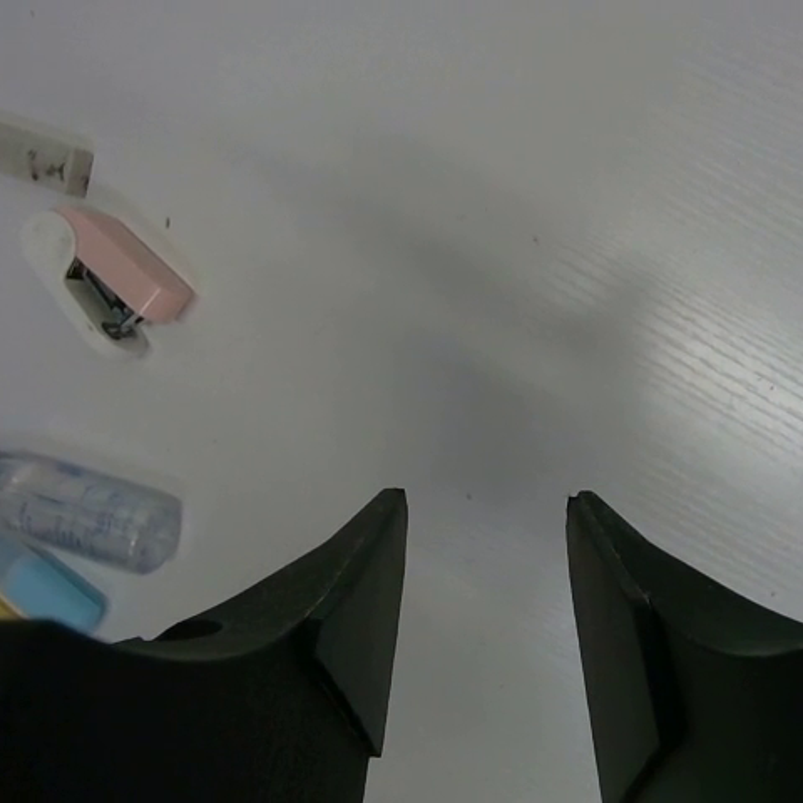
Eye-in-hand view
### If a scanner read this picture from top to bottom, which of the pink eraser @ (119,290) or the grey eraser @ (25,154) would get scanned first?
the grey eraser

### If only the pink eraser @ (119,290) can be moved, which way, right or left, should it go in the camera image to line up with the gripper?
right

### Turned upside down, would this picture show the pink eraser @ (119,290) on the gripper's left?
no

